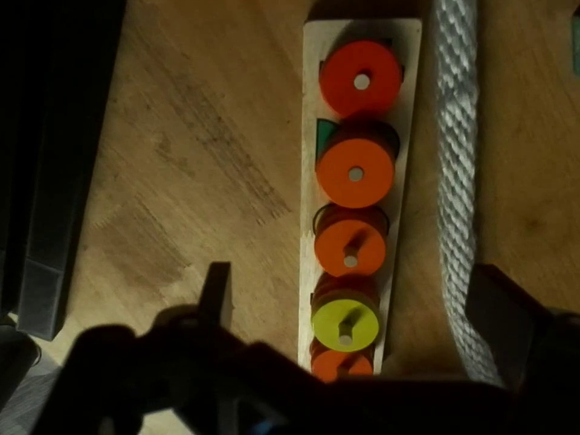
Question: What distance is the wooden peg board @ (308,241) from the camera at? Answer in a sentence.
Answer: The camera's distance to the wooden peg board @ (308,241) comes out to 25.1 centimetres.

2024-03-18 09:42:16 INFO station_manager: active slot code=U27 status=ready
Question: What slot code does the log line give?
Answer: U27

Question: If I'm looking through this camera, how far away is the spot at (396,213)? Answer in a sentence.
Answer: The z-distance from the camera to the spot at (396,213) is 23.9 centimetres.

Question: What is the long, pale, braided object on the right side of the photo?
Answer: It is a length of thick rope.

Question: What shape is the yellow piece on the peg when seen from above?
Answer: Round, like a disc

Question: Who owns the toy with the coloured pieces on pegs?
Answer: I can't tell from the photo who owns it.

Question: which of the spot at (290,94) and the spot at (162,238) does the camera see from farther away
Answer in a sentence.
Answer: Ranking the spot at (290,94) and the spot at (162,238) by depth, the farther comes out as the spot at (162,238).

